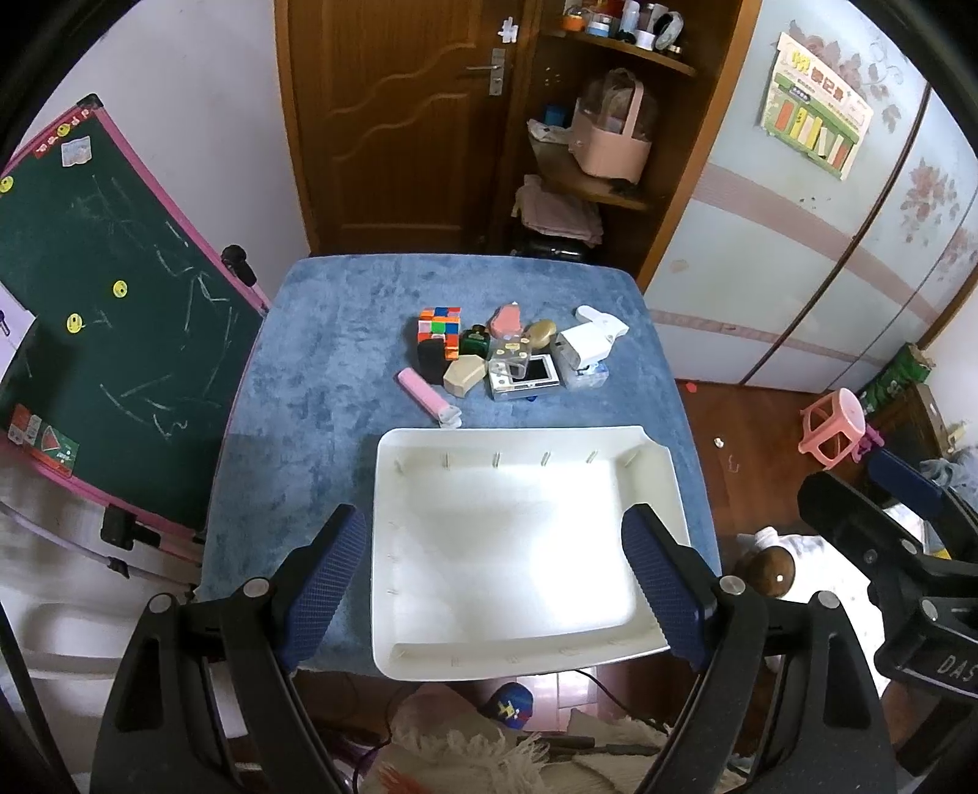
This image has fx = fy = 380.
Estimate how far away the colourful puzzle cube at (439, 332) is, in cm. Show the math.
Actual size ≈ 5.5 cm
Opposite edges: (417, 332), (459, 333)
Size in pixels = √((459 − 417)² + (333 − 332)²) = 42 px
Depth = focal length × actual size ÷ size in pixels = 380 × 5.5 ÷ 42 = 49.8 cm
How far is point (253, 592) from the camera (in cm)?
6.7
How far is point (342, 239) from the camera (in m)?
1.485
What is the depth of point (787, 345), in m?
1.185
